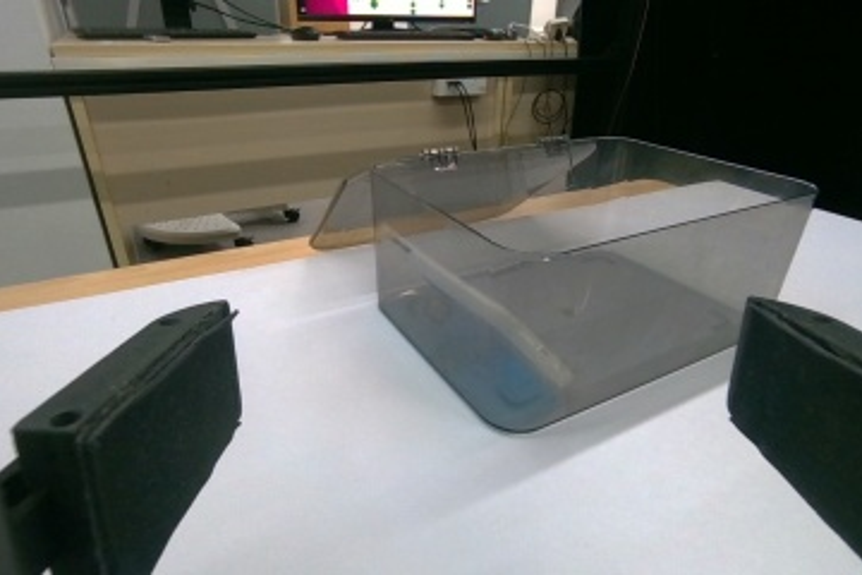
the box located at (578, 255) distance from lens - 217 millimeters.
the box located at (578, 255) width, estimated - 252 millimeters.
